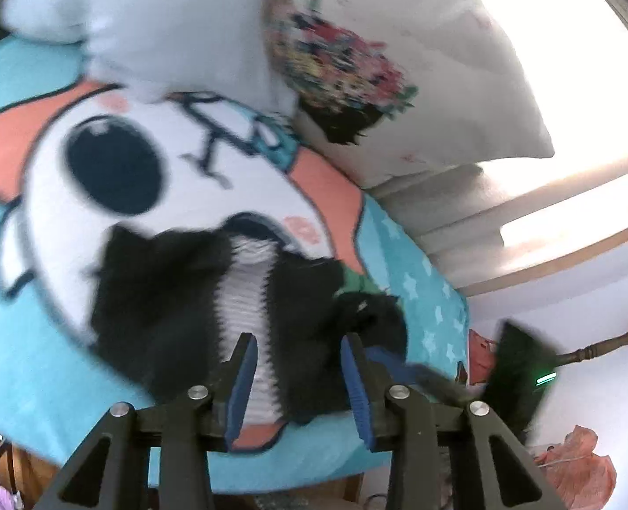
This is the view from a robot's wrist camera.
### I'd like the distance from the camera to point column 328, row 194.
34.2 cm

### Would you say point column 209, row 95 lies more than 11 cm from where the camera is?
Yes

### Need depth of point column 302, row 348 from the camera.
21.7 cm

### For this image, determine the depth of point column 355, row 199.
39.0 cm

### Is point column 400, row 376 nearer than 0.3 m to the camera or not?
Yes

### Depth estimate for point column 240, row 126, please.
26.7 cm

